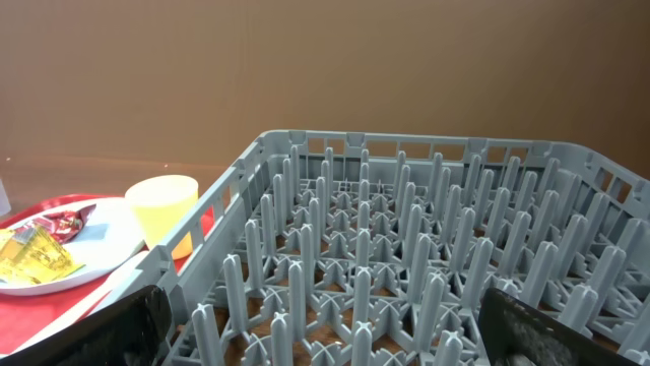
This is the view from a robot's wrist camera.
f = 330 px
### Facing the camera, which way do I nudge the yellow wrapper so it gets nearer the yellow cup, my right or left?
left

### Taking leftward in the camera view as positive, is the sideways position of the yellow wrapper minus that of the gripper negative or positive?
positive

### If the camera panned right, would the yellow cup's distance from the centre of the view grow?
yes

